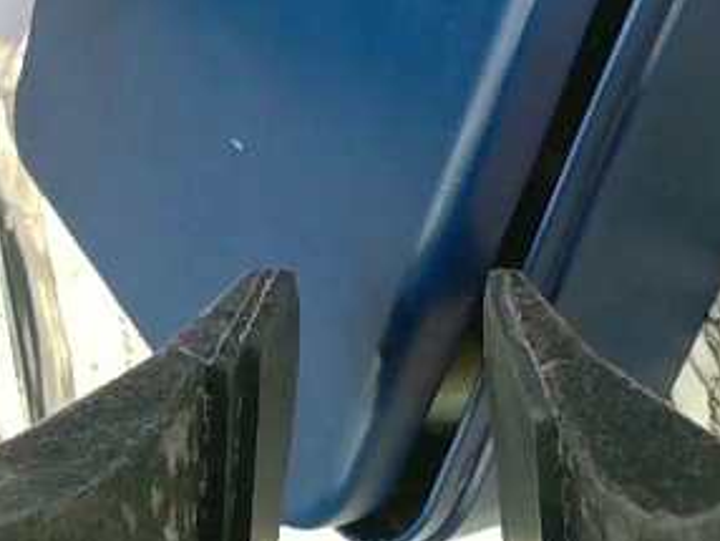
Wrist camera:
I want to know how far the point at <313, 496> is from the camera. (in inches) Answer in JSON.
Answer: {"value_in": 6.8}
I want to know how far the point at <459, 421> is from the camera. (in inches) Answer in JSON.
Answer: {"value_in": 6.5}
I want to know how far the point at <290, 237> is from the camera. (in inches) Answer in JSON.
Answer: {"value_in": 7.0}
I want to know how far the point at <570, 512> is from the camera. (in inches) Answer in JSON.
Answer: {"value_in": 2.5}
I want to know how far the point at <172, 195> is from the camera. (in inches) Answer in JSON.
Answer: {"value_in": 8.3}
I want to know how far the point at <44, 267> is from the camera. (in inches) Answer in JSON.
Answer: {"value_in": 15.9}
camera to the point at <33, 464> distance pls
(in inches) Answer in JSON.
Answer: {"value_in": 3.1}
